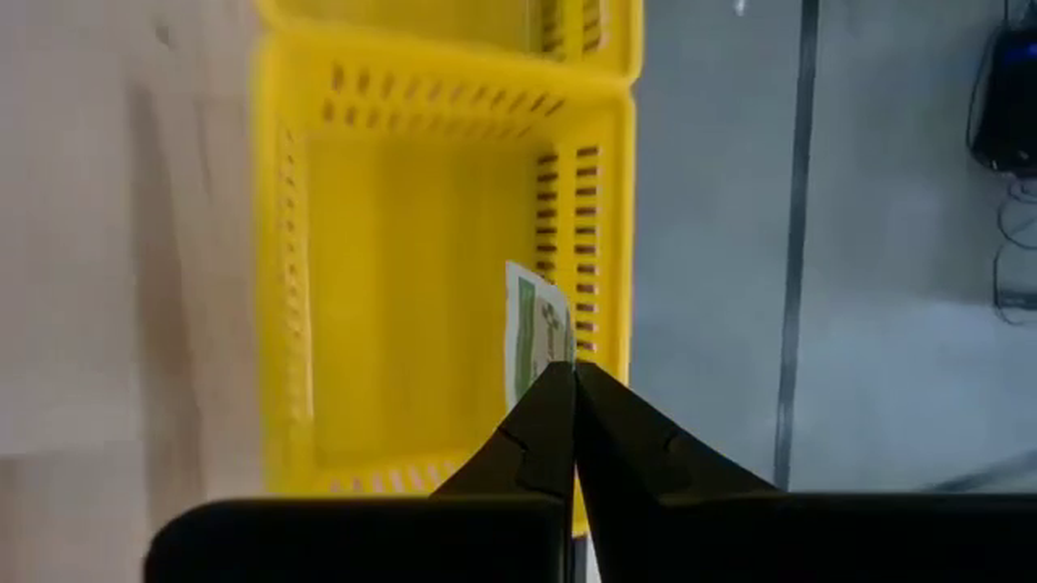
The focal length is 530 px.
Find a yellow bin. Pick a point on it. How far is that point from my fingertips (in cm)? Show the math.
Where the fingertips would meet: at (579, 381), depth ≈ 10.9 cm
Yellow bin: at (342, 243), depth ≈ 18.9 cm
Forward = object depth − fingertip depth = 18.9 − 10.9 = 8.0 cm
Right of the fingertips ≈ -7.7 cm
Down from the fingertips ≈ -3.6 cm
Distance = √(forward² + right² + down²) = √(8.0² + (-7.7)² + (-3.6)²) = 11.7 cm
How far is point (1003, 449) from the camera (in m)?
2.237
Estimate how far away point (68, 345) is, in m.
0.157
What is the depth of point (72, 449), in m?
0.159
